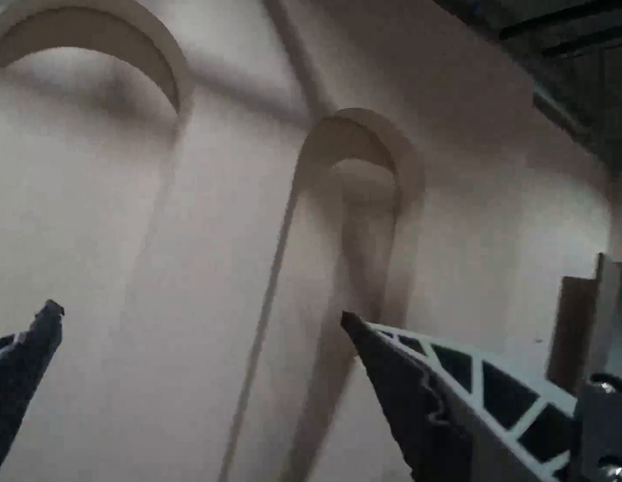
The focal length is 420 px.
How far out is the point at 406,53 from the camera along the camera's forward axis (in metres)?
2.162

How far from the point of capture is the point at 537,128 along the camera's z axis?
322.3cm

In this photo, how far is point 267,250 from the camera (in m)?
1.733

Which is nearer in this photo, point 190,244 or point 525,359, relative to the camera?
point 190,244

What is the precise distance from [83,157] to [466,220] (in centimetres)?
196.3

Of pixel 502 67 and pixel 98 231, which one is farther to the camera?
pixel 502 67

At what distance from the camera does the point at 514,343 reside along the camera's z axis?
121.26 inches

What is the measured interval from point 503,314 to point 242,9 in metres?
2.202

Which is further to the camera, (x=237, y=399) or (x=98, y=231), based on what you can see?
(x=237, y=399)

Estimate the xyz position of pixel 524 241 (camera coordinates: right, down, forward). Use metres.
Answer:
(1.501, 0.011, 3.116)

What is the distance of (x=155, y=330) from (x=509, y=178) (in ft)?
7.261

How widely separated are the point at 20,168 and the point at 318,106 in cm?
126.2

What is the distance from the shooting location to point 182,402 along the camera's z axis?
1548 millimetres

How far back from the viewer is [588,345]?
3.246 meters

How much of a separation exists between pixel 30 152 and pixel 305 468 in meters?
1.935

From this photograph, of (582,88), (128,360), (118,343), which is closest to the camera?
(128,360)

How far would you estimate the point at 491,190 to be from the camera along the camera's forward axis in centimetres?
254.6

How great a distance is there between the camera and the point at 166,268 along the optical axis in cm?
149.6

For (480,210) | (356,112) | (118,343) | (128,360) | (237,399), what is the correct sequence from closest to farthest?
(128,360) → (118,343) → (237,399) → (356,112) → (480,210)

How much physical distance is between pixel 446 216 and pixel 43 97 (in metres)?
1.992

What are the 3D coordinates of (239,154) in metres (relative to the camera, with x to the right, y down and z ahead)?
(-0.268, -0.343, 1.648)

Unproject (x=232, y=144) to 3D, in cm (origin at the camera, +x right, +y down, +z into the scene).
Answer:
(-29.2, -37.9, 163.3)

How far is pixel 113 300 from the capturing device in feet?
5.108
